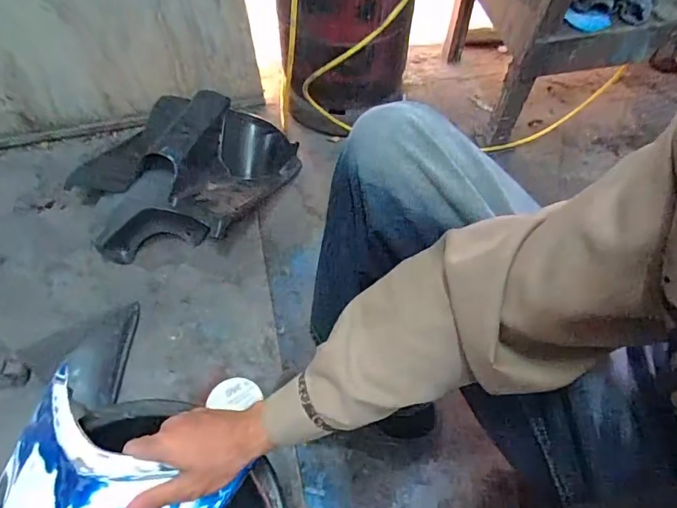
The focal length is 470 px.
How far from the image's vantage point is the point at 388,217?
0.456 meters

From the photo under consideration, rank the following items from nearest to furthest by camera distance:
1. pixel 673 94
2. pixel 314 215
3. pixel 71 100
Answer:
pixel 314 215, pixel 71 100, pixel 673 94

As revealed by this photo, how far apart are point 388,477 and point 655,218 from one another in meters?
0.625

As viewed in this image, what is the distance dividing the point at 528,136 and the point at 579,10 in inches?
11.72

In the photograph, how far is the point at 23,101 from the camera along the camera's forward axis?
1.127 meters

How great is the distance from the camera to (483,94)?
129.5cm

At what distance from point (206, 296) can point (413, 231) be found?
0.575m

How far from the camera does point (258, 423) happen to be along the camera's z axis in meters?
0.466

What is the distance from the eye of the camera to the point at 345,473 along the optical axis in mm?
758

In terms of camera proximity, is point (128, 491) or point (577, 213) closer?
point (577, 213)

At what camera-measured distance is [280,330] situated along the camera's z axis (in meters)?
0.907

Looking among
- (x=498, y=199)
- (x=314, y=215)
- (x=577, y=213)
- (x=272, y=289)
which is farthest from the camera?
(x=314, y=215)

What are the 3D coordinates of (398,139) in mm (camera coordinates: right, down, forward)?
(56, -106, 440)

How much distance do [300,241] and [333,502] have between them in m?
0.497

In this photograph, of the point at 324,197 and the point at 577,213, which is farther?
the point at 324,197

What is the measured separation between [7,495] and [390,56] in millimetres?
1004

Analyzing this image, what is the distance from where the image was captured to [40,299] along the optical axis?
1008 millimetres

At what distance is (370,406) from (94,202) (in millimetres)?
837

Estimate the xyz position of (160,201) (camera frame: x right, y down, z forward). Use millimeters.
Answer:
(-368, -109, 984)

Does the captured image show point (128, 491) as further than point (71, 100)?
No

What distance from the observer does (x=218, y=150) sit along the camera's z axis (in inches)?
39.96

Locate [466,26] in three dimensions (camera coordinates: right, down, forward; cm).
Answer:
(36.4, -64.5, 133.8)

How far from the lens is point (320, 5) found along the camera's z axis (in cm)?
105.5
